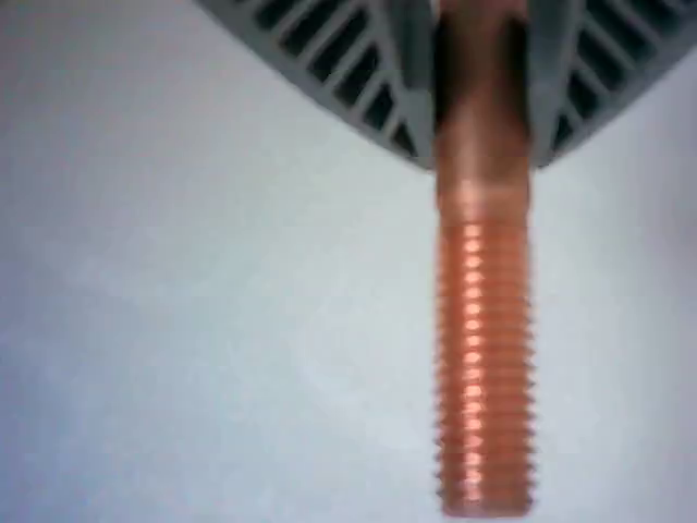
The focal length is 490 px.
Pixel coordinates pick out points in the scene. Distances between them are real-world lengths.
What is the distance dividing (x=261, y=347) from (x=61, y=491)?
117 millimetres

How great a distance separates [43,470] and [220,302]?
11.4 centimetres

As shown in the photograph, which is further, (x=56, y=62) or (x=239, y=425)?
(x=239, y=425)

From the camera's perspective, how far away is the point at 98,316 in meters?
0.188

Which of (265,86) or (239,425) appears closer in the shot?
(265,86)

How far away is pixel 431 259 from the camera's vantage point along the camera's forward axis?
0.198 meters

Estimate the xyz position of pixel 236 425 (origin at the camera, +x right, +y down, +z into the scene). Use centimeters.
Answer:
(-5.0, 7.3, 22.1)

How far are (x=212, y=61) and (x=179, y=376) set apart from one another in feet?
0.409

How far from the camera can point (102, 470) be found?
0.722ft

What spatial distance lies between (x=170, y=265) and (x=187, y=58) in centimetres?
7.3

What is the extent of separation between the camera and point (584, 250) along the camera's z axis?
0.206m

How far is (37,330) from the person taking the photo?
0.186 m

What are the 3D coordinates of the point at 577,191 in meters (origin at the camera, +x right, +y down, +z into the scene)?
(0.090, -0.028, 0.193)

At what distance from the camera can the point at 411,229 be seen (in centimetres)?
19.0

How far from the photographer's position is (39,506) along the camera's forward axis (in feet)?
0.732

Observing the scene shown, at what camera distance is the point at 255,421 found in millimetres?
221

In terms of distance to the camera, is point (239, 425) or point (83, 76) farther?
point (239, 425)
